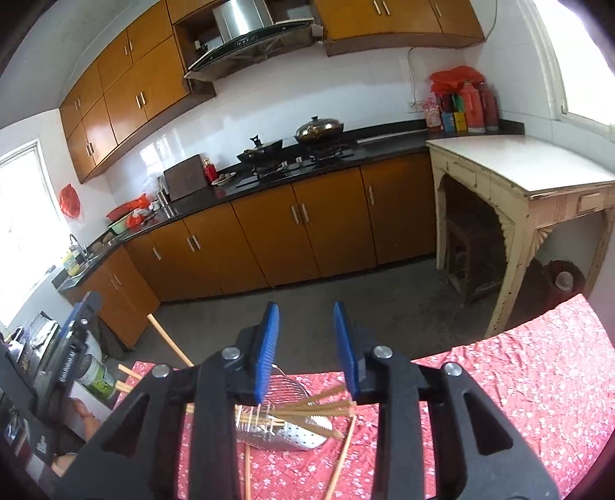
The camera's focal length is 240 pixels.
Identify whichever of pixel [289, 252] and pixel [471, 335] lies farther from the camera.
Looks like pixel [289, 252].
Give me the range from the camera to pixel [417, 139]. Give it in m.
Looks like 1.21m.
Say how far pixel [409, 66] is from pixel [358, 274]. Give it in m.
It's about 1.59m.
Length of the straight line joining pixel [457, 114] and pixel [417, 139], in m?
Around 0.44m, point to point.
